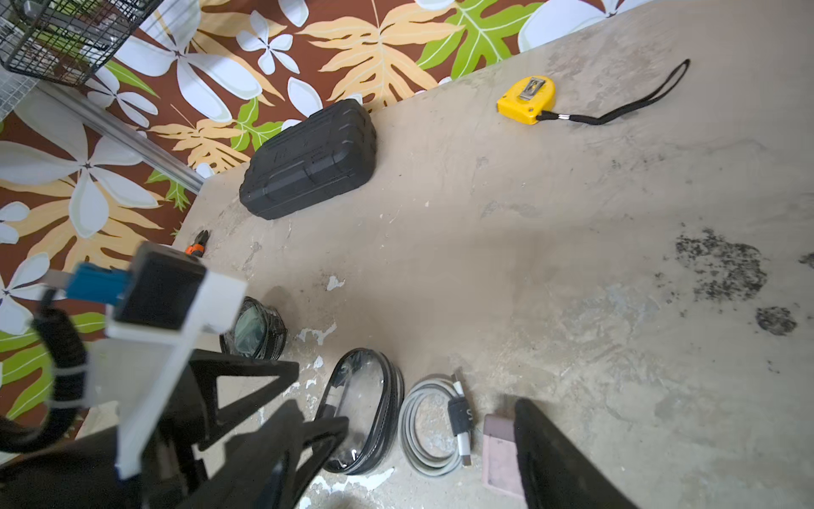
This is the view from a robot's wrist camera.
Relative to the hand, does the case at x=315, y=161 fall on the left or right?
left
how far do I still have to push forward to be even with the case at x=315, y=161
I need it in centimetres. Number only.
37.4
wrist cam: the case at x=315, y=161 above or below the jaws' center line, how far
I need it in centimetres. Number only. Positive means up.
1.2
